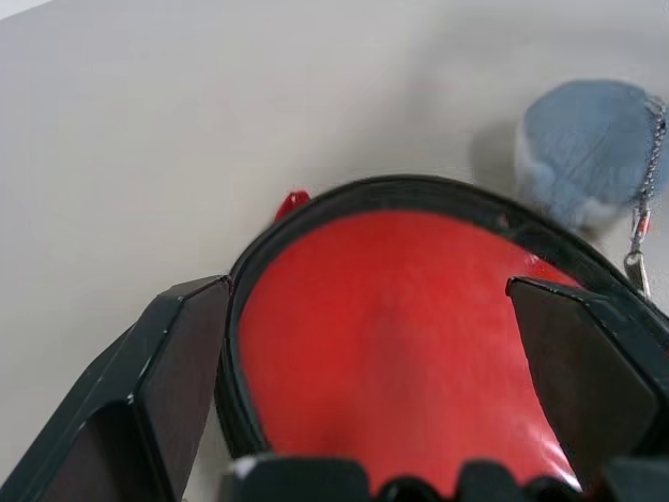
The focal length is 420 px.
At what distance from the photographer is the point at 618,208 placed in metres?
0.208

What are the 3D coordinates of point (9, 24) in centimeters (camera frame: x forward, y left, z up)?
(36.9, 28.6, 20.0)

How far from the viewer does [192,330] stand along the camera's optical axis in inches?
2.99

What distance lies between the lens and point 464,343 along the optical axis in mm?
182

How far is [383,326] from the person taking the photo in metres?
0.183

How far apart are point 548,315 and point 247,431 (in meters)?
0.105

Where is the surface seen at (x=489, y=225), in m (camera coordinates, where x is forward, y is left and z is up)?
(0.212, -0.078, 0.013)

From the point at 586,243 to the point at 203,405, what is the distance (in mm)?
187

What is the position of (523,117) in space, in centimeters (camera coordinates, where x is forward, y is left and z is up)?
(22.9, -10.4, 7.3)

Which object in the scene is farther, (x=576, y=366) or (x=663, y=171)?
(x=663, y=171)

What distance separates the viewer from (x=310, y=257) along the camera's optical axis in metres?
0.196

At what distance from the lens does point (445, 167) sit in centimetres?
26.2

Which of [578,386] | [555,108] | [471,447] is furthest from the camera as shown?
[555,108]

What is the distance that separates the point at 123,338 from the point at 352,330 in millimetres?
122

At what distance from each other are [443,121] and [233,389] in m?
0.225

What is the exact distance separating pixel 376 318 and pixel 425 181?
77 millimetres

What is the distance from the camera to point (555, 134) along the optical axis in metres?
0.215

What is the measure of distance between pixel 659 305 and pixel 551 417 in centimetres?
18.8

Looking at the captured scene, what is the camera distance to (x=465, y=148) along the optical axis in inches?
10.69

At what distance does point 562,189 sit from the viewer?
21.4 cm

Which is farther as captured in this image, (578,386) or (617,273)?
(617,273)

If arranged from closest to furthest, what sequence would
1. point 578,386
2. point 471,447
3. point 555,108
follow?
point 578,386 → point 471,447 → point 555,108
